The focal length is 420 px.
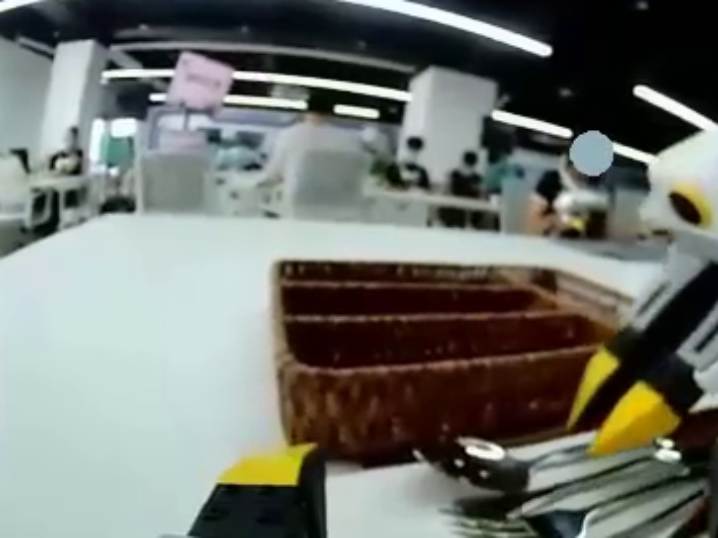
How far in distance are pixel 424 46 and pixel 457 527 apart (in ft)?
14.994

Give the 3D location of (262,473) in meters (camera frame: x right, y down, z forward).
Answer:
(-0.027, 0.049, 0.094)

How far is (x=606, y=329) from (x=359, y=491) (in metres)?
0.241

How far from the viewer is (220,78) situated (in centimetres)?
278.0

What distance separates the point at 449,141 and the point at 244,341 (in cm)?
399.6

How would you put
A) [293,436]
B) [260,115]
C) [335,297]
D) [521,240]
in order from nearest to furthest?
[293,436], [335,297], [521,240], [260,115]

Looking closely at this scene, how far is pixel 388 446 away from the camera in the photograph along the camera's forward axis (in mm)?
208

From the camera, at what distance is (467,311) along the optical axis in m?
0.390

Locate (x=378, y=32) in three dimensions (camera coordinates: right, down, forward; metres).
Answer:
(0.040, -2.490, 4.001)

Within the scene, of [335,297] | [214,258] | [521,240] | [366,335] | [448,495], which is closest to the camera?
[448,495]

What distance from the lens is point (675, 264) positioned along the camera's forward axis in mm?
181

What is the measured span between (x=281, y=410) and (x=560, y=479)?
15.8cm

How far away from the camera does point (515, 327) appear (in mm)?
311

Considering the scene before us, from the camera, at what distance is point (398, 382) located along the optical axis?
0.664 feet

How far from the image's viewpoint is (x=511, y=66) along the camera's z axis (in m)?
3.924

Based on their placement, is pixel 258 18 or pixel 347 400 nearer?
pixel 347 400

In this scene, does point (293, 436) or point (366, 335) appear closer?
point (293, 436)

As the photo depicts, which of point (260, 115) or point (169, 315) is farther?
point (260, 115)

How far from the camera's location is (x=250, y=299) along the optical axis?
45.4cm

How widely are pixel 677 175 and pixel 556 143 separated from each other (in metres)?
4.547

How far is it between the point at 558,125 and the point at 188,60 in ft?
12.022

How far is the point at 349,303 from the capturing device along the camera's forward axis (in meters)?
0.365

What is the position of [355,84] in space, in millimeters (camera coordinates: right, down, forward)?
(-163, -2146, 4647)
